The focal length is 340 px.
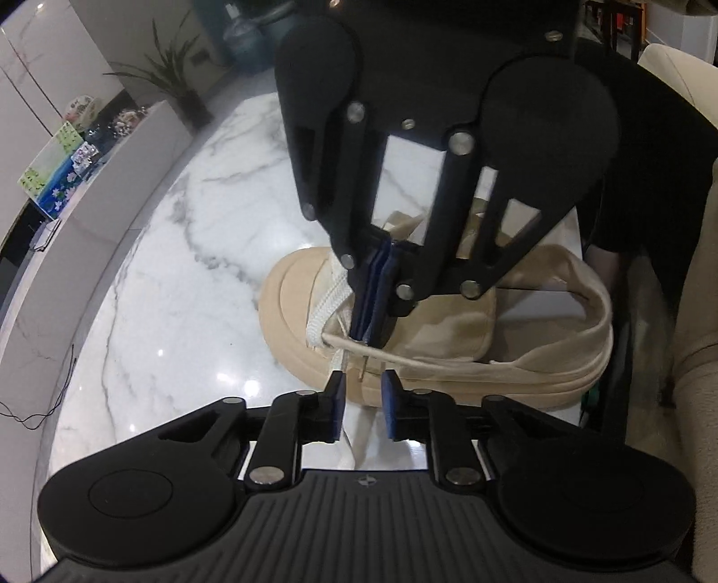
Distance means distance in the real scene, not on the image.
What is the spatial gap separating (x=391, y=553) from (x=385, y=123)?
0.113m

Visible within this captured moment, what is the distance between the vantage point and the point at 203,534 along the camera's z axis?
0.036 meters

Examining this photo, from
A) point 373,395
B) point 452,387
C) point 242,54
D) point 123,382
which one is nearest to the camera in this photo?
point 452,387

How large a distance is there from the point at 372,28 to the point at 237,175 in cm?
39.4

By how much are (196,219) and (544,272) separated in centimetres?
40.7

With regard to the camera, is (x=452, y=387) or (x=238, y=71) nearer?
(x=452, y=387)

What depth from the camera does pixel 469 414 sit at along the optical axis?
98 mm

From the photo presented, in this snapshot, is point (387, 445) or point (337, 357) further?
point (387, 445)

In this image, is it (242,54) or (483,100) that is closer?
(483,100)

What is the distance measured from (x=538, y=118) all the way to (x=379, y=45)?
0.056m

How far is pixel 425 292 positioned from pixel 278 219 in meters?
0.268

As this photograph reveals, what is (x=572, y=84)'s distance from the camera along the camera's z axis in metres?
0.061

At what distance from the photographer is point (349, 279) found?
0.486ft

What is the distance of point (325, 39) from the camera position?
9.2 cm

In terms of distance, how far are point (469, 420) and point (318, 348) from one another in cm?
11.6

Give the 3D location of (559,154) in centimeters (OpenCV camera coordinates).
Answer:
(5.3, -3.9, 7.4)

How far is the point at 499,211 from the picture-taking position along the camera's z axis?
93mm

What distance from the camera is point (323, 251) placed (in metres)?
0.233

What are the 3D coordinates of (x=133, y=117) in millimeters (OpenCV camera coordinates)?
(-1120, -872, 1147)

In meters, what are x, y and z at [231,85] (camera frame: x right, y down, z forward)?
(-0.906, -1.446, 1.805)

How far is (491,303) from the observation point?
0.638 ft

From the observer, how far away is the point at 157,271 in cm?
37.0

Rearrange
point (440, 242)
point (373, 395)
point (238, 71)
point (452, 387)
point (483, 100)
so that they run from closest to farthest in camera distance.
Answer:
point (483, 100) < point (440, 242) < point (452, 387) < point (373, 395) < point (238, 71)
